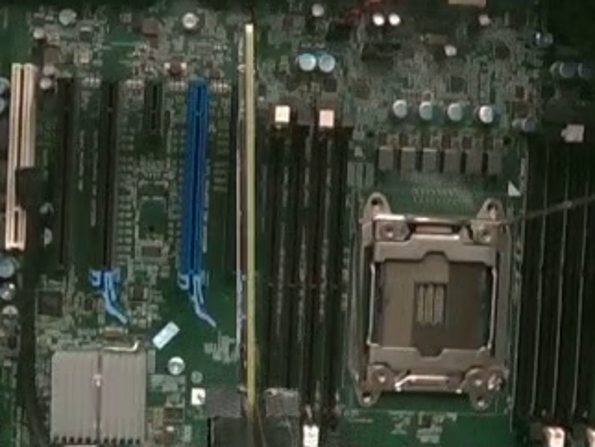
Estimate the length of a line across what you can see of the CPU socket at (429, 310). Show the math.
Real size ≈ 8.3 cm
Edges: (427, 392), (433, 219)
Size in the image = √((433 − 427)² + (392 − 219)²) = 173 px
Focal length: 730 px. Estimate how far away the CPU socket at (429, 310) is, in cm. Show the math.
Distance = focal length × real size / size in the image = 730 × 8.3 / 173 = 35.0 cm
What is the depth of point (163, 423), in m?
0.352
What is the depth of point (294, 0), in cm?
34.8
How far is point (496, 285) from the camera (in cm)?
34.8
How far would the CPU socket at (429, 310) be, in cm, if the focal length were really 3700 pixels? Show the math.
Distance = focal length × real size / size in the image = 3700 × 8.3 / 173 = 177.5 cm
